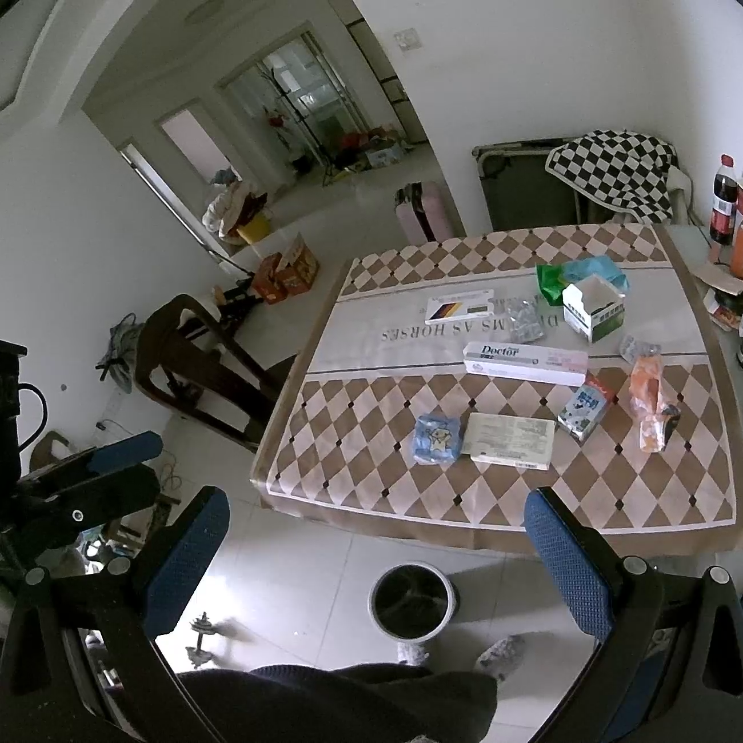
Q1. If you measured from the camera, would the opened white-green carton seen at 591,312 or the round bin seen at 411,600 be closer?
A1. the opened white-green carton

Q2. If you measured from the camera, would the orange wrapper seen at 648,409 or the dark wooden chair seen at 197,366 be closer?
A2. the orange wrapper

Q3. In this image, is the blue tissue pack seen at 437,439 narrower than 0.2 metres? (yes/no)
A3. yes

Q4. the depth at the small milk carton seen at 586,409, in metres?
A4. 0.446 metres

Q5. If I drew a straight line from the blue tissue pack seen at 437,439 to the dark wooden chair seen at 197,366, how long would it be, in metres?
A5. 0.947 metres

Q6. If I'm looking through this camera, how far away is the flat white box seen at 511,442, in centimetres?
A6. 48.8 centimetres

